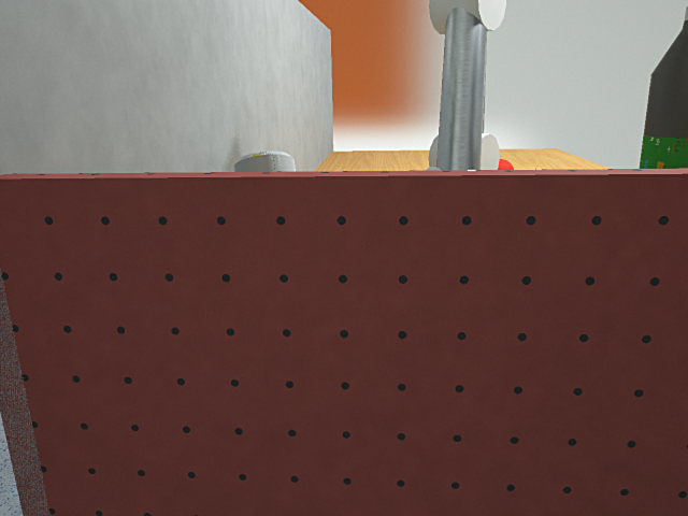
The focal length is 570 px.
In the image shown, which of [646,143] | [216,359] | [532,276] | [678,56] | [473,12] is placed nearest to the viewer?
[532,276]

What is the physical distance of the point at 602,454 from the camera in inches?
13.17

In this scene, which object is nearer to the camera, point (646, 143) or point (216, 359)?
point (216, 359)

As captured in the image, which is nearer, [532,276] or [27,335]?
[532,276]

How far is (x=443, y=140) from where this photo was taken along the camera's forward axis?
2.687 feet

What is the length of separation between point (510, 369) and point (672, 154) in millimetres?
541

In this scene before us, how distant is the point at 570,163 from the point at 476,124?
97.3 cm

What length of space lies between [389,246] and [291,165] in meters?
0.394

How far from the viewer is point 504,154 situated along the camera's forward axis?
1.935 m

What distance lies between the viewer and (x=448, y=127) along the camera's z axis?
32.15 inches

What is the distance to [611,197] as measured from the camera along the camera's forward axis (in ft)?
0.958

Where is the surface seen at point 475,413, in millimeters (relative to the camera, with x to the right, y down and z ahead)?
(78, 92, 334)

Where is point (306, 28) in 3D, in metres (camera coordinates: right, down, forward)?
(-0.098, -0.605, 1.490)

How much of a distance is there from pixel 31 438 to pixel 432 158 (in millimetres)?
753

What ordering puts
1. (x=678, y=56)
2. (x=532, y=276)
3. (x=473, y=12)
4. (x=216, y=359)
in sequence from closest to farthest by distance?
(x=532, y=276), (x=216, y=359), (x=678, y=56), (x=473, y=12)

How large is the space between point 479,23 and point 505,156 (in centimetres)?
107.1

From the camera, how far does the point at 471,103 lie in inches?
32.24

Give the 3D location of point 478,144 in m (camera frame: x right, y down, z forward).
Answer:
(0.194, -0.163, 0.813)

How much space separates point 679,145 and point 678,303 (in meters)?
0.497

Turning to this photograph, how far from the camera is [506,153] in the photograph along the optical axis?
1.965m

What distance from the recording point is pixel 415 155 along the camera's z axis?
1.957 meters

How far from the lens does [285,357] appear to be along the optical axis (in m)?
0.334
